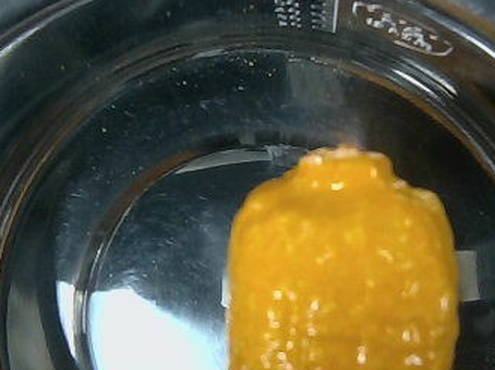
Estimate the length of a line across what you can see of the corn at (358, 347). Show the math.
True span ≈ 4.1 cm
Opposite edges: (230, 347), (453, 347)
Apparent span = 453 - 230 = 223 px
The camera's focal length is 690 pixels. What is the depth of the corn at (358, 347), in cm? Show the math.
Distance = focal length × true span / apparent span = 690 × 4.1 / 223 = 12.7 cm
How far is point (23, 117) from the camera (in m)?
0.20
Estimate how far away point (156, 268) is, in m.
0.25
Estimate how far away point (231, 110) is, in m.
0.24
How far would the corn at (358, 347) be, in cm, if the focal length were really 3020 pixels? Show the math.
Distance = focal length × true span / apparent span = 3020 × 4.1 / 223 = 55.5 cm
